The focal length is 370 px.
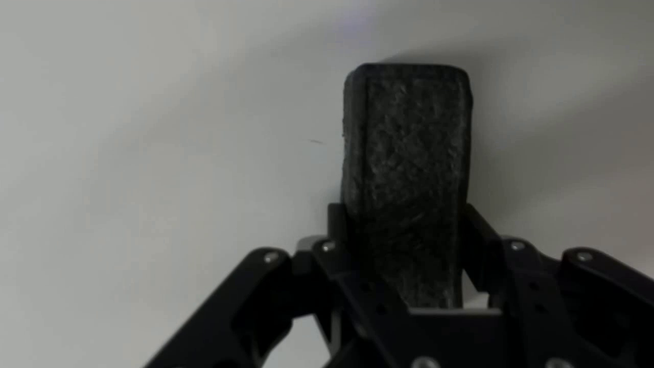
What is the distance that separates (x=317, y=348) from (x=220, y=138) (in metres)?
0.122

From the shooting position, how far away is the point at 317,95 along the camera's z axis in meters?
0.167

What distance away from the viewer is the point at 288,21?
6.29 inches

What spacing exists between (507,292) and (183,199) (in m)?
0.137

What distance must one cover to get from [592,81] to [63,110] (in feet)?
0.755

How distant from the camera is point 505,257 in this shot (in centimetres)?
11.7

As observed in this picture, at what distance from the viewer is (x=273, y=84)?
0.164m

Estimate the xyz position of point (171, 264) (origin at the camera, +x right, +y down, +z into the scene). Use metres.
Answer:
(-0.074, 0.037, 0.178)

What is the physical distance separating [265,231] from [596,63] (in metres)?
0.168

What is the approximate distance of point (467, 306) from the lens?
0.611 ft

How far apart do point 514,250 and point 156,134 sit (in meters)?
0.148

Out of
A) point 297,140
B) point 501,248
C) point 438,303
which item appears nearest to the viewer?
point 501,248

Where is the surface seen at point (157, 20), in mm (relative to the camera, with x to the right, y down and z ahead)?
(-70, -67, 153)

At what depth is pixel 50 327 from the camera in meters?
0.177

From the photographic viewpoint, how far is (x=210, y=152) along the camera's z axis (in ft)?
0.549

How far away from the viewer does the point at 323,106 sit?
16.8 centimetres

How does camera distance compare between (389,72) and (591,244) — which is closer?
(389,72)

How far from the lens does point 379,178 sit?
0.475 feet

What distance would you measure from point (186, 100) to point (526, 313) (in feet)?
0.480

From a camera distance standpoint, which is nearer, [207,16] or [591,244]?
[207,16]

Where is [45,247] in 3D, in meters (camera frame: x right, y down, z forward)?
(-0.127, 0.028, 0.167)

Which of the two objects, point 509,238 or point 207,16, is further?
point 207,16

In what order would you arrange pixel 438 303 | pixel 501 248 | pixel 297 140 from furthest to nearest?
pixel 297 140 > pixel 438 303 > pixel 501 248
